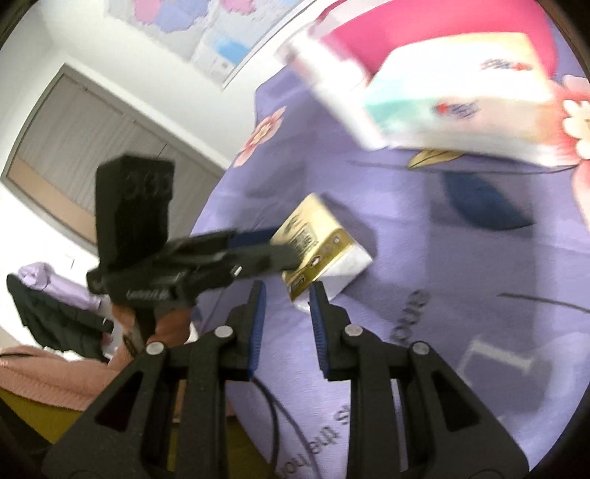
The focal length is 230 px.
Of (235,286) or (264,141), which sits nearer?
(235,286)

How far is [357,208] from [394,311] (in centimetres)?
7.9

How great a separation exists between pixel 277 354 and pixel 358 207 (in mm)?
126

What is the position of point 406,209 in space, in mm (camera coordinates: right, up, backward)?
(74, 13, -126)

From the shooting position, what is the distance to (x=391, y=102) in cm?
10.8

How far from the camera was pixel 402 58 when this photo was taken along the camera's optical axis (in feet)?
0.355

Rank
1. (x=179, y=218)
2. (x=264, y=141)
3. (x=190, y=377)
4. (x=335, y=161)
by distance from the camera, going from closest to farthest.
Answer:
(x=190, y=377) → (x=335, y=161) → (x=264, y=141) → (x=179, y=218)

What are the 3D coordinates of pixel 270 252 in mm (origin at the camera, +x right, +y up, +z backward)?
(-10, -12, -135)

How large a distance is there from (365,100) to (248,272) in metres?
0.133

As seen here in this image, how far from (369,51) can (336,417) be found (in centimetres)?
27.9

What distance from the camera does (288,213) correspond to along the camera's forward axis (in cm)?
22.6

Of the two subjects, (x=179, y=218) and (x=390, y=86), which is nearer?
(x=390, y=86)

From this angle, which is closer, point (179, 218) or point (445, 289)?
point (445, 289)

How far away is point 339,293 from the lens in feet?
0.459

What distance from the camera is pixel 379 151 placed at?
6.50 inches

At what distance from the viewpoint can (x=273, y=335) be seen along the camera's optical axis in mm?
166

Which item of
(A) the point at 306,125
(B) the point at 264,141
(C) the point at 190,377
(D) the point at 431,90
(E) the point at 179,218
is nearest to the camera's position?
(C) the point at 190,377

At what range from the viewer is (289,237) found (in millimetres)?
161

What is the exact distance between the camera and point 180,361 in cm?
6.4

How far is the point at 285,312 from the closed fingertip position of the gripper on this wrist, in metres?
0.049

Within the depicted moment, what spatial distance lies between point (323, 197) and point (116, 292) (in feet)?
0.580

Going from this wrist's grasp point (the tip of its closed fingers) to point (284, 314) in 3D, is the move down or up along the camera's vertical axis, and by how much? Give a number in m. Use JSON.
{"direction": "down", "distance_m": 0.028}

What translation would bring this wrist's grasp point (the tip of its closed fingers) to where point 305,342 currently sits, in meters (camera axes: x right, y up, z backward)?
(0.012, -0.040, -0.013)

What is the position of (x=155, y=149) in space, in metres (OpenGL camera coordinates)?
(-0.826, 0.521, -1.199)

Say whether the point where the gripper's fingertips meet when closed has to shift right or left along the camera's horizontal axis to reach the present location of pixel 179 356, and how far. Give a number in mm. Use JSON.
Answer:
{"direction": "left", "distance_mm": 40}

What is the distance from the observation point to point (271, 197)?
0.271m

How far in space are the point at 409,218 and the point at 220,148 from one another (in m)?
1.382
